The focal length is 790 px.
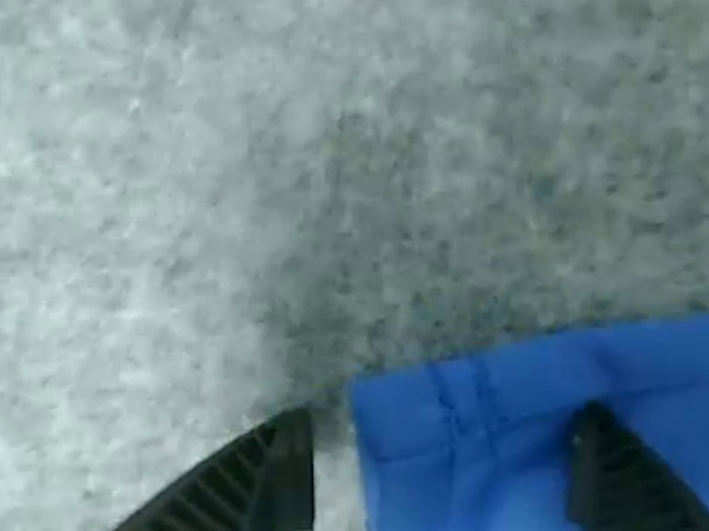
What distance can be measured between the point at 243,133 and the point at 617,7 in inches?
2.63

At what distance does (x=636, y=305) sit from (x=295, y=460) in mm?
73

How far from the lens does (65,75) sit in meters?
0.140

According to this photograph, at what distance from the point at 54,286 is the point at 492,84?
0.089 m

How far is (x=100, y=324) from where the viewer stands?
0.154m

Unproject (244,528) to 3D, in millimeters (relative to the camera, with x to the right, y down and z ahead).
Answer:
(-15, 35, 104)

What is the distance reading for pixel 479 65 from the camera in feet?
0.452

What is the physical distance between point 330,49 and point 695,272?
0.079 meters

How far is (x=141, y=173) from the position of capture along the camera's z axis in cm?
14.5

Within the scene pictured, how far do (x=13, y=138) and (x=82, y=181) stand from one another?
1.4 centimetres

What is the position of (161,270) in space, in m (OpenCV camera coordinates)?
(-0.037, 0.001, 0.150)

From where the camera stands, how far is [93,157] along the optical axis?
0.472 feet

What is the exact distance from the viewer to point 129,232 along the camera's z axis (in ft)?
0.486

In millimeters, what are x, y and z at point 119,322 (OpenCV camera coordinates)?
(-46, 11, 154)

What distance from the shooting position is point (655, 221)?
0.146 m

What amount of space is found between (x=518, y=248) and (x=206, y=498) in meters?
0.073

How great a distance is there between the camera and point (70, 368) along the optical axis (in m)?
0.157

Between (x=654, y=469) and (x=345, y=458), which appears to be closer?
(x=654, y=469)

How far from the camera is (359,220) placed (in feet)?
0.482
